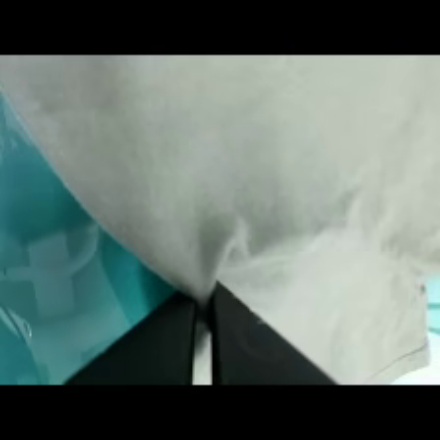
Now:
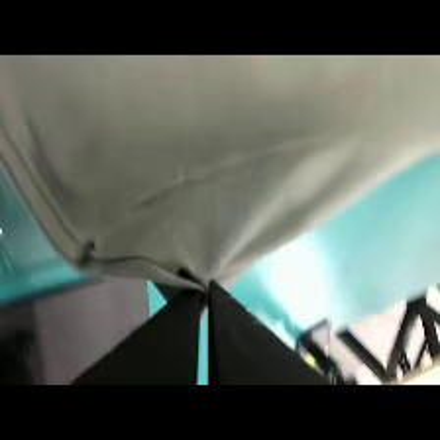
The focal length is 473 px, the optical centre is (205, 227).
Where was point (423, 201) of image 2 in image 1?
out of view
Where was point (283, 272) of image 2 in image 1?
out of view
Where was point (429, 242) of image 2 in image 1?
out of view
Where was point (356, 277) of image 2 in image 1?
out of view
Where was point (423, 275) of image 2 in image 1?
out of view
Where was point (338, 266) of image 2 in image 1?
out of view
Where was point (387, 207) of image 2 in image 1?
out of view
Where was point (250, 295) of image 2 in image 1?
out of view
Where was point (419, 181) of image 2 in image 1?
out of view
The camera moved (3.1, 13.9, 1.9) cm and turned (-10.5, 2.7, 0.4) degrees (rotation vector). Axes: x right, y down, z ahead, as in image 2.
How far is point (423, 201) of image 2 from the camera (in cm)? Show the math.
Match in image 1: out of view, so can't triangulate
Estimated depth ~ 47.1 cm
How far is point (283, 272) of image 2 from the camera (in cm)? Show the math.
Match in image 1: out of view, so can't triangulate
Estimated depth ~ 41.8 cm
